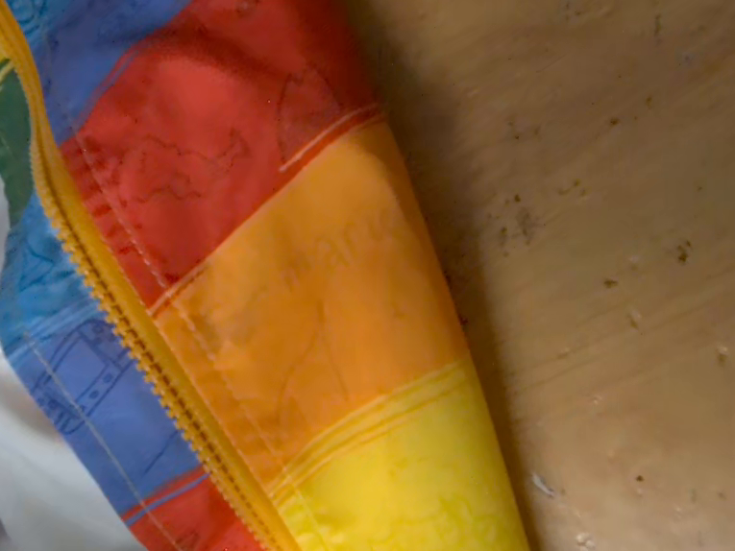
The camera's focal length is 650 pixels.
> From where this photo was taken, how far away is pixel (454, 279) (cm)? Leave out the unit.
17.6
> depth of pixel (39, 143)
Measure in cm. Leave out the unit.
16.9
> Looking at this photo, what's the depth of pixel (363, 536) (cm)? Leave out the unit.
16.9
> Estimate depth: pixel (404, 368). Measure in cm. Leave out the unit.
15.8
